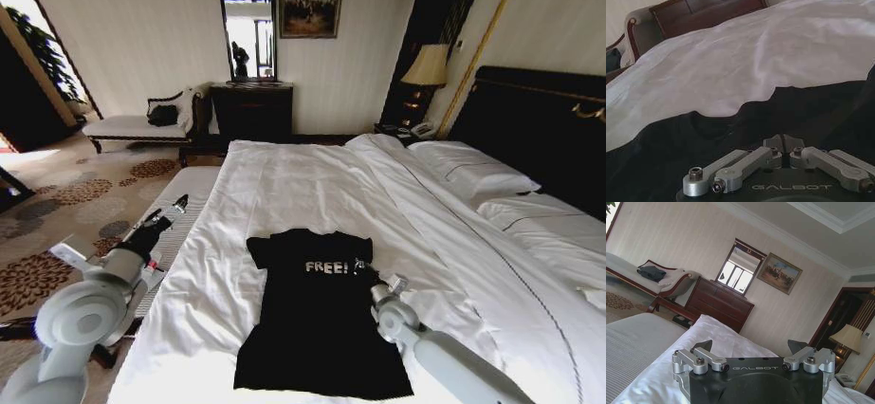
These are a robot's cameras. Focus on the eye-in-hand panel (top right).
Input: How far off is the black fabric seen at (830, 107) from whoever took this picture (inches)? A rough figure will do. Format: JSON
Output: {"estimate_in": 14}
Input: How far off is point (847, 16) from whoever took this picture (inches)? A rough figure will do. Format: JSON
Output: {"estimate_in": 26}
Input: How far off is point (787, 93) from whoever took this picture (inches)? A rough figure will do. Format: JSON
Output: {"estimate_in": 16}
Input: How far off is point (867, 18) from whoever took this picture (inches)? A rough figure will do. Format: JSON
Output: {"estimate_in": 22}
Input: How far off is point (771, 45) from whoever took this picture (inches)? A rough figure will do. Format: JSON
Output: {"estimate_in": 26}
